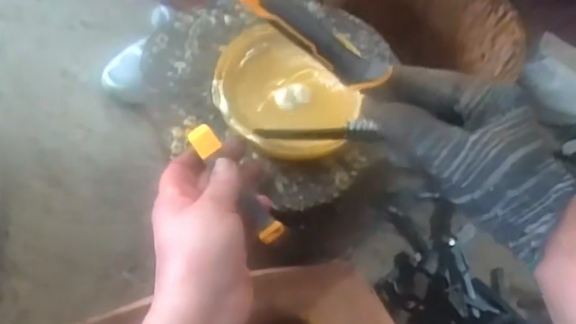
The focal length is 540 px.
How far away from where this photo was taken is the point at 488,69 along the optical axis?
2.430 ft

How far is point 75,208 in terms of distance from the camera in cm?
77.9

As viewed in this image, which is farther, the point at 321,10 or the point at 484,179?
the point at 321,10

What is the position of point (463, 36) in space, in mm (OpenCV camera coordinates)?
(259, -186, 793)

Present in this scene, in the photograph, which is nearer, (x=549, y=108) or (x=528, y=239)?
(x=528, y=239)

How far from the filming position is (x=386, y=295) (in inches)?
27.15

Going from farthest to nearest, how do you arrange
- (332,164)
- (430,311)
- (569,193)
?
(430,311) → (332,164) → (569,193)

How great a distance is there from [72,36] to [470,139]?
2.666 feet

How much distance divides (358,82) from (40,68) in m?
0.743

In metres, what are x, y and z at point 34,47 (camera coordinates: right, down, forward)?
(-0.436, -0.198, 0.925)

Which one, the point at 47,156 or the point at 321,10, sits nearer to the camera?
the point at 321,10

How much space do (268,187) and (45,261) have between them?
454mm

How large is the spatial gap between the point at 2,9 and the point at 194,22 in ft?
2.058

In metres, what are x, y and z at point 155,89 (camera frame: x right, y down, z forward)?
(-0.115, -0.063, 0.467)

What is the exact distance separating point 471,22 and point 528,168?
538 mm

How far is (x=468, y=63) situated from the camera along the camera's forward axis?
80.1cm

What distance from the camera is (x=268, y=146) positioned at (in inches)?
16.78

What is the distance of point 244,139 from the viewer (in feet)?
1.397

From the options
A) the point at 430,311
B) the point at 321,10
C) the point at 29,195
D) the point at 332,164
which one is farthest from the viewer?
the point at 29,195

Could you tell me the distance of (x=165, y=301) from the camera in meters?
0.301

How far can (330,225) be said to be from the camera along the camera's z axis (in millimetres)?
485

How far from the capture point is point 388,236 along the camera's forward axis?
73.9cm

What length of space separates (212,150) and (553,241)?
8.90 inches
